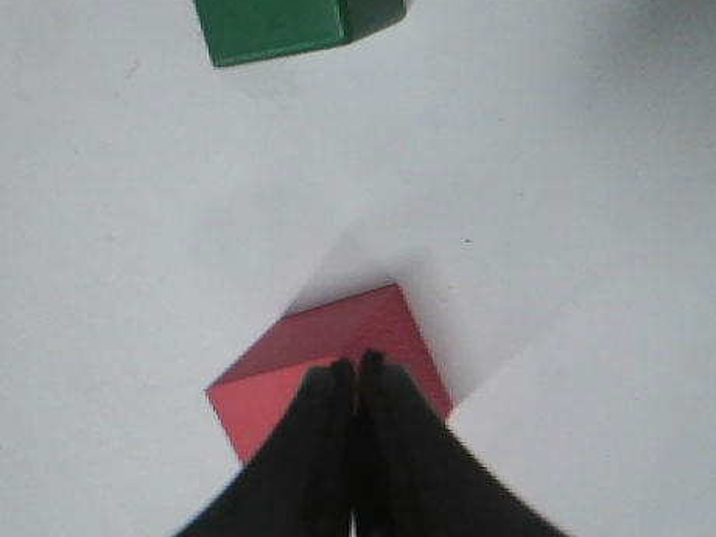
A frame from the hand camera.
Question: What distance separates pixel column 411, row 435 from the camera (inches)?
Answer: That's 3.8 in.

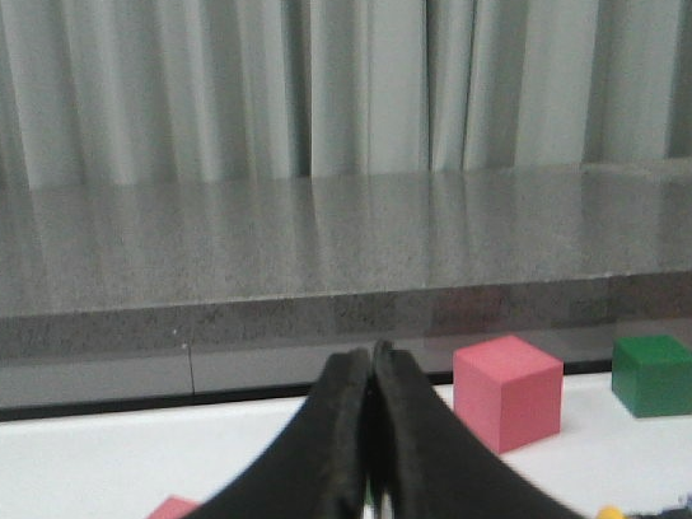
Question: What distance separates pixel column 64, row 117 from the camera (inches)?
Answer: That's 45.8 in.

